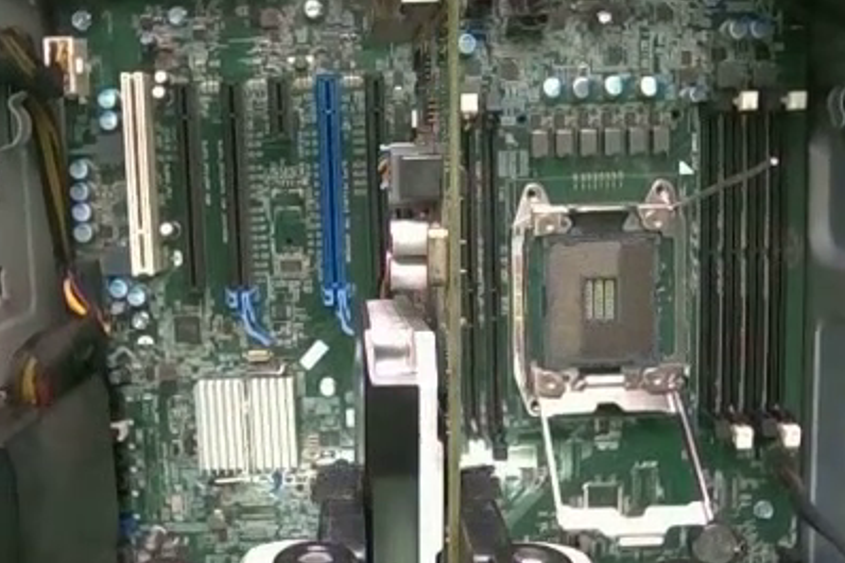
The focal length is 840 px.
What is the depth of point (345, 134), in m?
0.364
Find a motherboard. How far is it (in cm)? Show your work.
Pixel: (257, 149)
Edges: (79, 247), (801, 247)
Span in pixels = 801 - 79 = 722 px
Physical span ~ 31.9 cm
Distance from the camera = focal length * physical span / span in pixels = 840 * 31.9 / 722 = 37.1 cm
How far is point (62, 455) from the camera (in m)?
0.307
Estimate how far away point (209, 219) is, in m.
0.369
